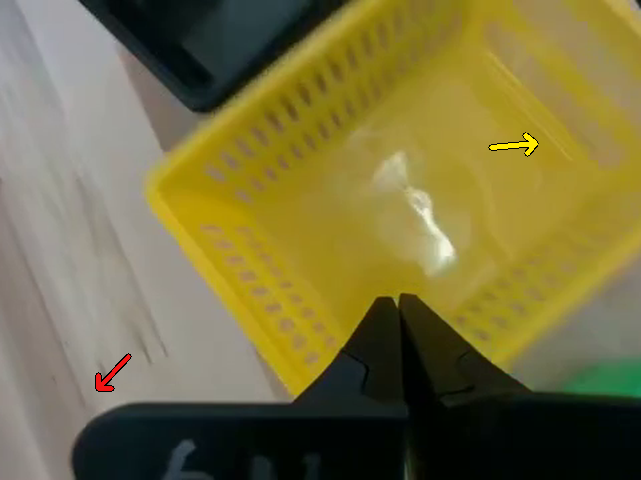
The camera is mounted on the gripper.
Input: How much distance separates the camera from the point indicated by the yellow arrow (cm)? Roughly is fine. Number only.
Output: 20
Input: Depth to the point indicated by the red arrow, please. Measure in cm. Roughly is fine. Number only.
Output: 24
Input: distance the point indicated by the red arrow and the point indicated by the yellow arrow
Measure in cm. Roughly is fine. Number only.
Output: 26
